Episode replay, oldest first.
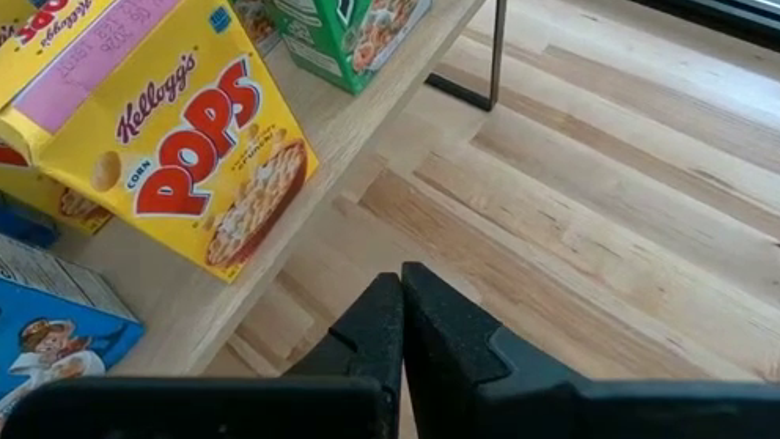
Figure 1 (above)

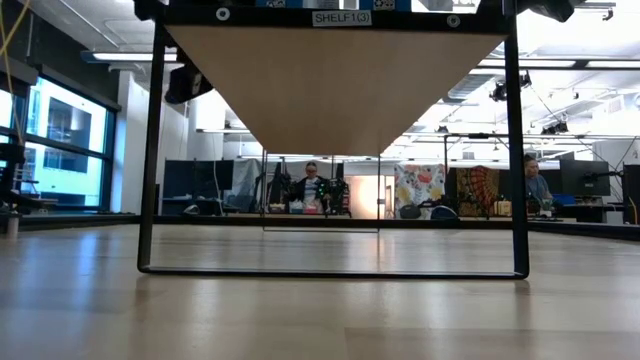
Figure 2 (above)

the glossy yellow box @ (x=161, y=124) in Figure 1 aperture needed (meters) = 0.070
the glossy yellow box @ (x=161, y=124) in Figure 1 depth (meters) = 0.158
